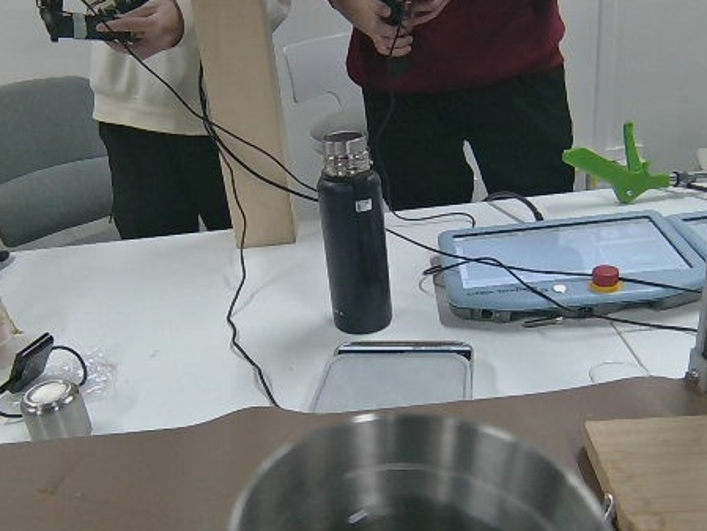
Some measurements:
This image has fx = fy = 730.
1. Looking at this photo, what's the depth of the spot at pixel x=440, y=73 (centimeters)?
Approx. 142.4 cm
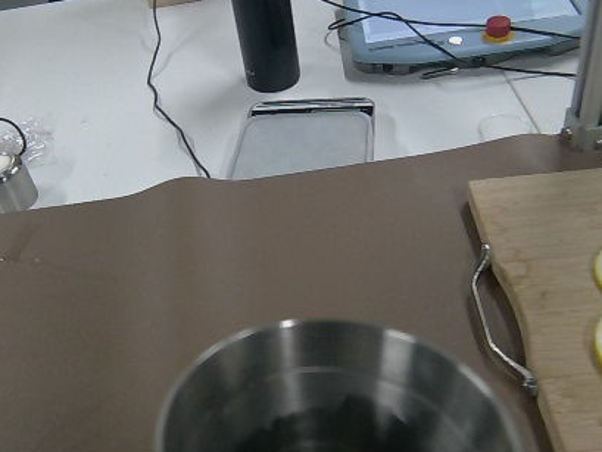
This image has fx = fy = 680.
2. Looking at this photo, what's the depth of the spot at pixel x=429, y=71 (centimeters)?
Approx. 85.0 cm
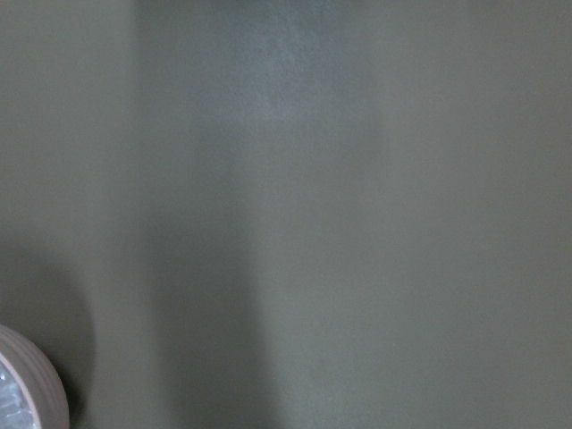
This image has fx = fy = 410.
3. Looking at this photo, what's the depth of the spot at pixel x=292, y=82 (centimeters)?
Approx. 37.5 cm
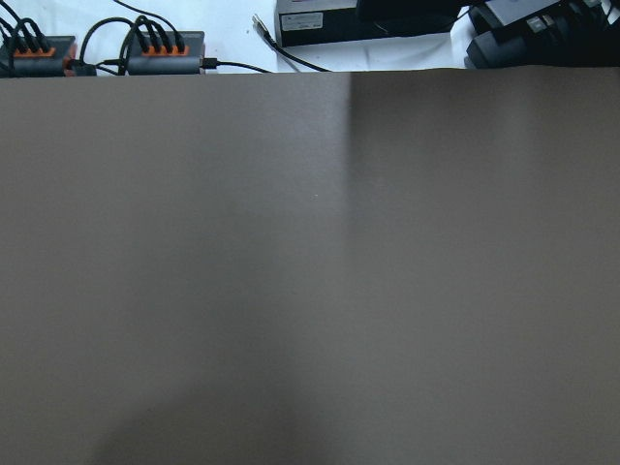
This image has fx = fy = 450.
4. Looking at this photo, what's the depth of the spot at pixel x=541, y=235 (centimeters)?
Approx. 44.5 cm
